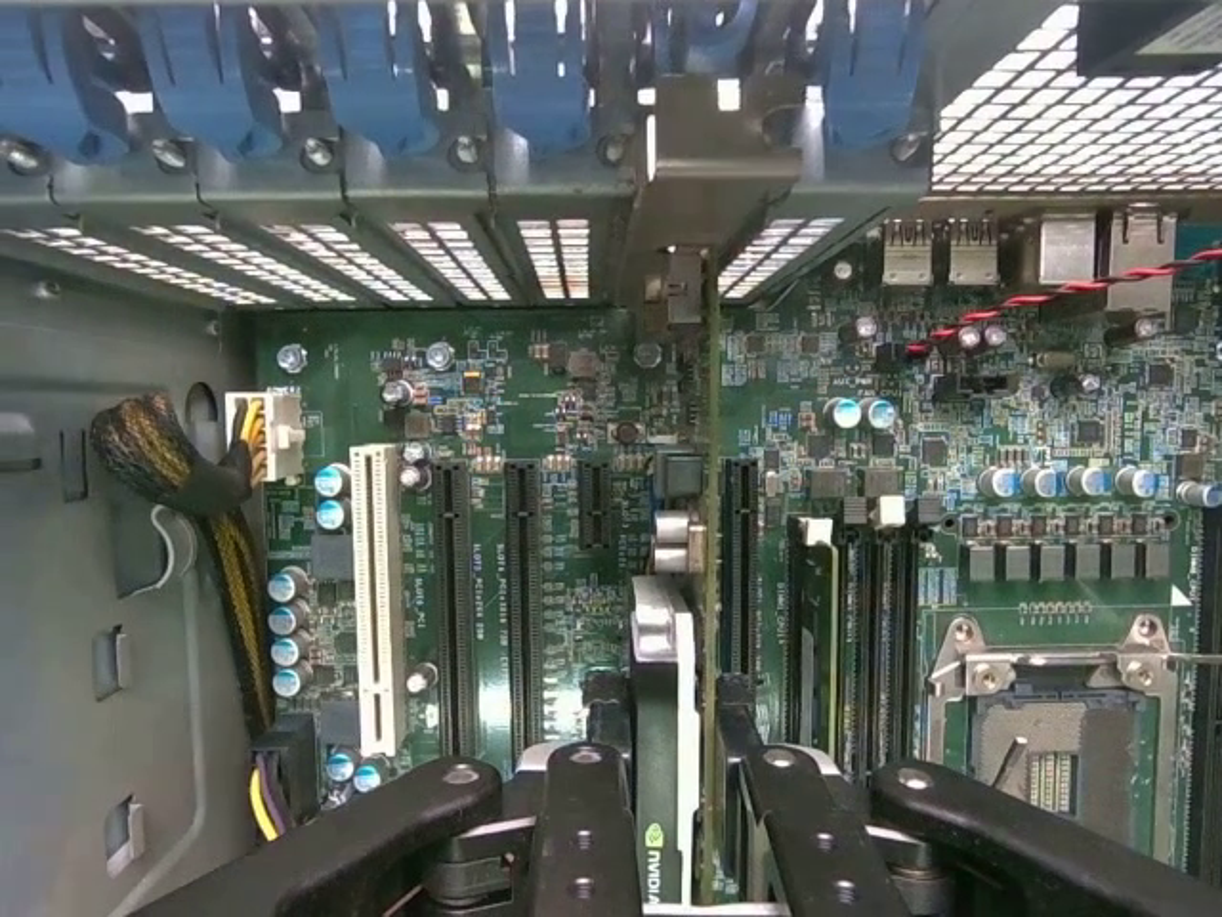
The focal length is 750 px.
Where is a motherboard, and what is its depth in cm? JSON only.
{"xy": [957, 572], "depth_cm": 22.0}
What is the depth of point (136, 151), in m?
0.102
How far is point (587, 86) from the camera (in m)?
0.097
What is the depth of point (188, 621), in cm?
18.9
